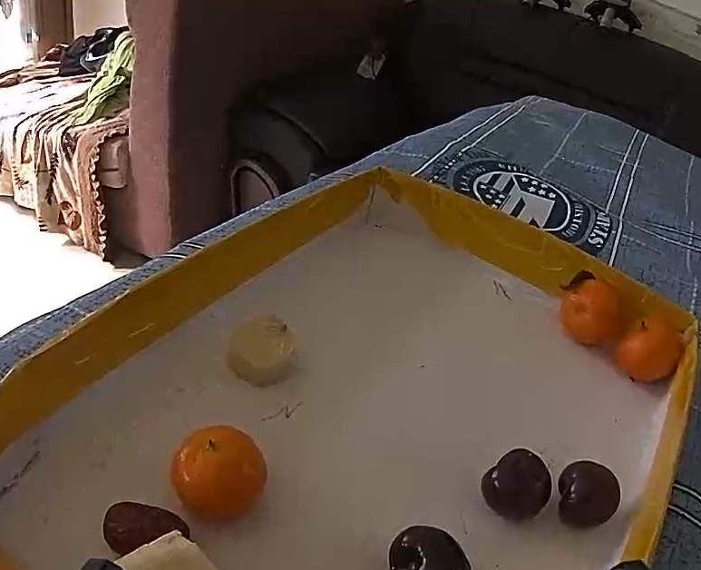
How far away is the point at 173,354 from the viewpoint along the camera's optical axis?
258 mm

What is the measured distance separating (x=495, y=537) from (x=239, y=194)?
4.635 ft

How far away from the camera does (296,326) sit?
0.29 metres

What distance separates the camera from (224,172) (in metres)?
1.52

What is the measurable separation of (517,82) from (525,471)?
1514 mm

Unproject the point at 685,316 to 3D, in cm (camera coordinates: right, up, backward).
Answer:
(19.5, -1.0, -28.5)

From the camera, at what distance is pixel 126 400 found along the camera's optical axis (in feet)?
0.76

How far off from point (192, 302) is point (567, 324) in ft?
0.68

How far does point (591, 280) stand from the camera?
0.30 metres

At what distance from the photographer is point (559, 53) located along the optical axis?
142.5 centimetres

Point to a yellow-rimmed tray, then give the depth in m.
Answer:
[297,226], 0.327 m

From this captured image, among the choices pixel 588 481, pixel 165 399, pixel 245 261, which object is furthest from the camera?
pixel 245 261

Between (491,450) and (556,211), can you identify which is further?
(556,211)

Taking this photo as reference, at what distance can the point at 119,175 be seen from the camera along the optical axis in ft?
4.89

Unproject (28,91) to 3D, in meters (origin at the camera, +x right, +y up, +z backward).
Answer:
(-1.279, 0.848, -1.900)

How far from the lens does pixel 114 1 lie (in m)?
2.57

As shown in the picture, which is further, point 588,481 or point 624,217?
point 624,217

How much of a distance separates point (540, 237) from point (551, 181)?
200 millimetres
